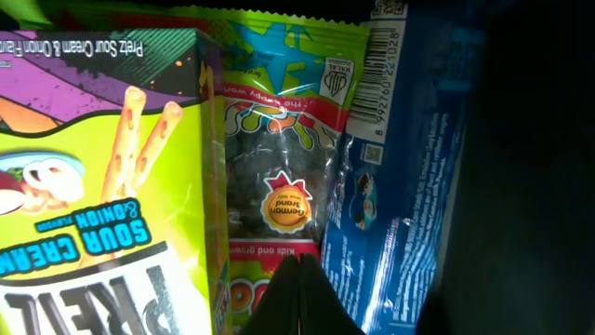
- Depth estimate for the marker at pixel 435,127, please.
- no marker in this image
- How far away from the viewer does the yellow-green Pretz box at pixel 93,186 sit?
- 8.7 centimetres
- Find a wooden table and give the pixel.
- wooden table not visible
